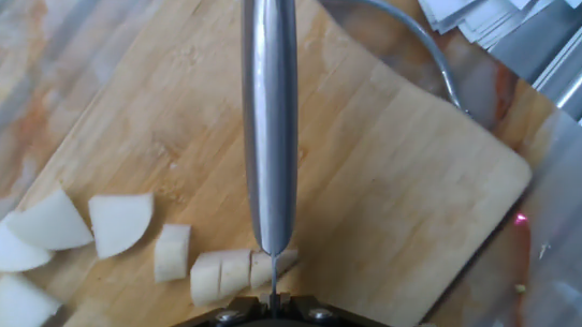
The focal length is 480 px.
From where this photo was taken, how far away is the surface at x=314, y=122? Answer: 0.283 meters
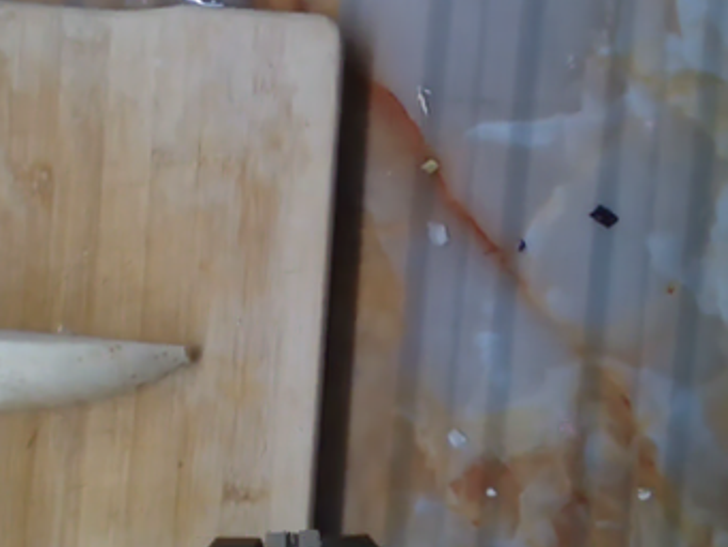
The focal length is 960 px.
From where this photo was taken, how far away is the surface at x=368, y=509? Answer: 0.430 meters
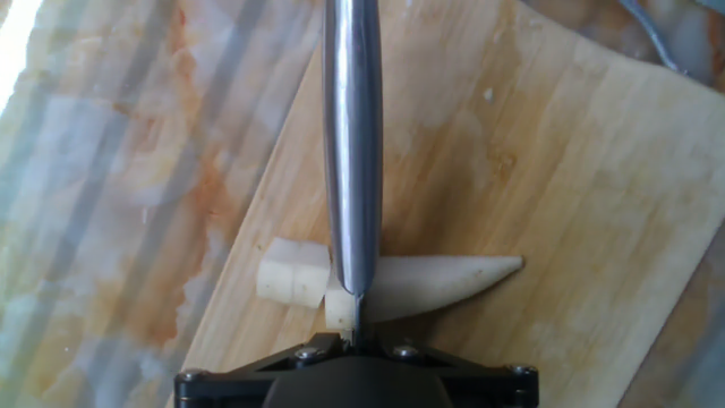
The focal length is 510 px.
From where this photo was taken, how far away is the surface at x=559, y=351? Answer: 0.290 meters
